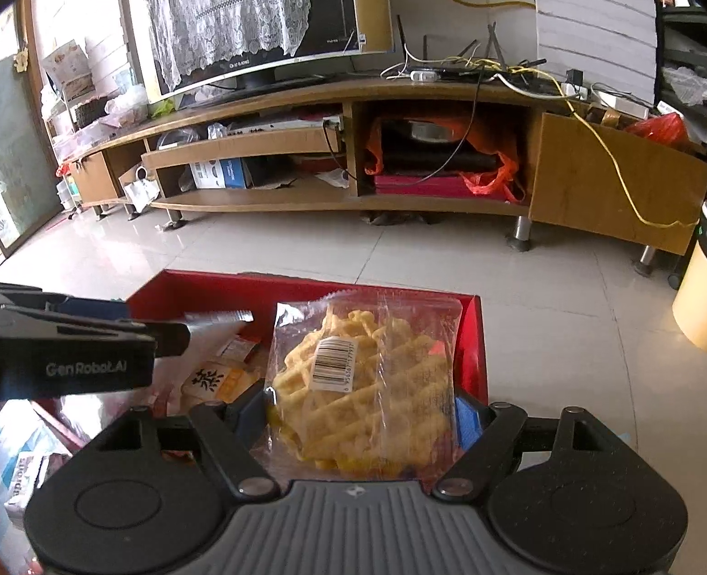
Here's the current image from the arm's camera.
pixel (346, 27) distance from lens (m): 0.686
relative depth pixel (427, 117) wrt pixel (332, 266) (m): -0.123
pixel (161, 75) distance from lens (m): 0.883
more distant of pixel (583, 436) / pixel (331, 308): pixel (331, 308)
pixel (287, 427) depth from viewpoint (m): 0.112
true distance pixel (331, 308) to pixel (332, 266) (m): 0.660
